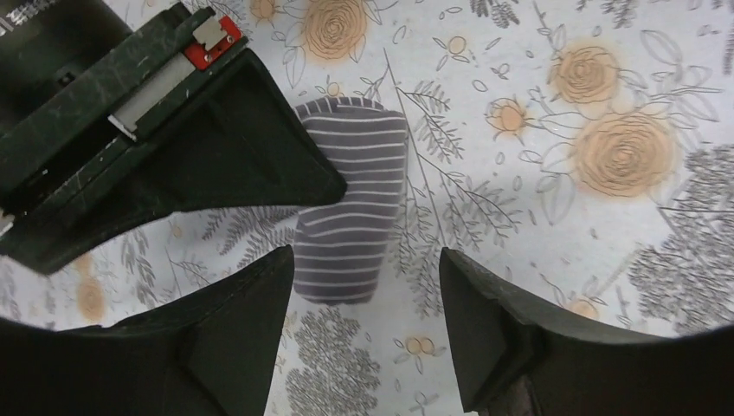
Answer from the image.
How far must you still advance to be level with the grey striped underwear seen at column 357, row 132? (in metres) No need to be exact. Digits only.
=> 0.08
